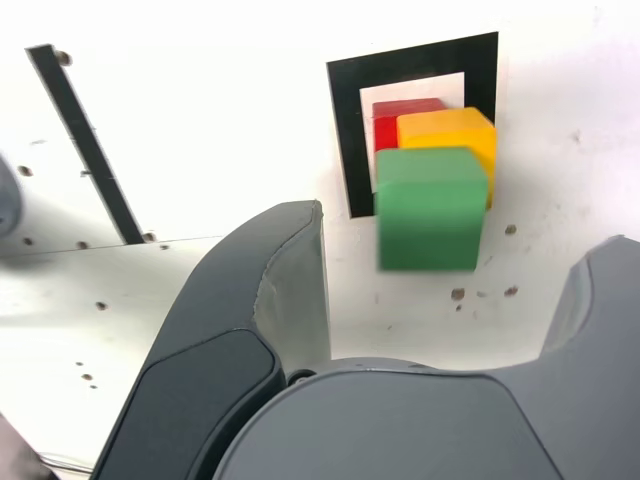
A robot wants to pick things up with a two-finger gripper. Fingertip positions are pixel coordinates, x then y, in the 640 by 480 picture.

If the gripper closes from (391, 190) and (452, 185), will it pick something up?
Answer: No

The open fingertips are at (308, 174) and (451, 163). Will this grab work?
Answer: No

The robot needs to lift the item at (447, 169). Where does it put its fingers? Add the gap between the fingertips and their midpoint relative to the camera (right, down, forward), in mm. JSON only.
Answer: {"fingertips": [[351, 191], [495, 185]], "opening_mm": 62, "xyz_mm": [46, -23, 171]}

